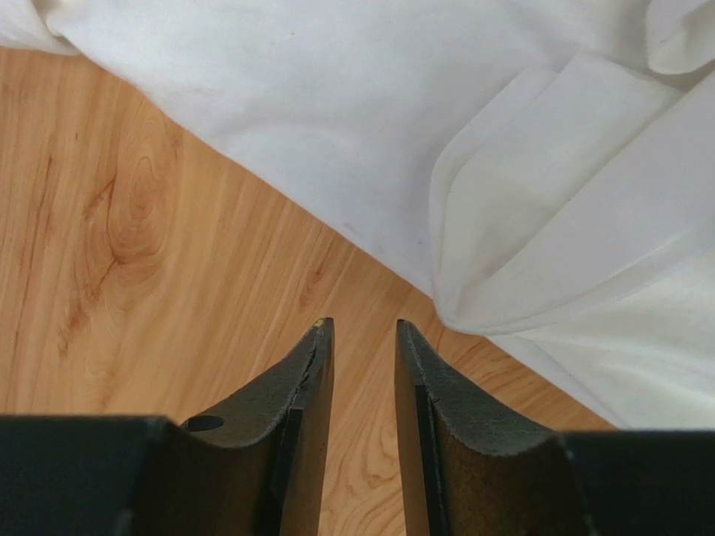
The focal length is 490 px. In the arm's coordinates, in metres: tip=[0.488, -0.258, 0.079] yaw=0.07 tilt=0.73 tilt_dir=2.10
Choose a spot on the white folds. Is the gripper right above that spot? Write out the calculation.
White folds: pixel (577, 168)
Going straight down, the gripper lands at: (417, 288)
Gap right in the image ~ 0.057 m
Gap up in the image ~ 0.050 m
Image right, in the arm's axes = (cos(yaw), sin(yaw)) = (cos(0.07), sin(0.07)) = (0.998, 0.070)
Image up, in the arm's axes = (-sin(yaw), cos(yaw)) = (-0.070, 0.998)
Move = gap right * image right + gap up * image up = 0.057 * (0.998, 0.070) + 0.050 * (-0.070, 0.998) = (0.053, 0.054) m
Target = tip + move = (0.488, -0.258) + (0.053, 0.054) = (0.541, -0.204) m
Distance to move = sqrt(0.053**2 + 0.054**2) = 0.076 m
Lined up (within 0.02 m)? 0.076 >= 0.02, so no
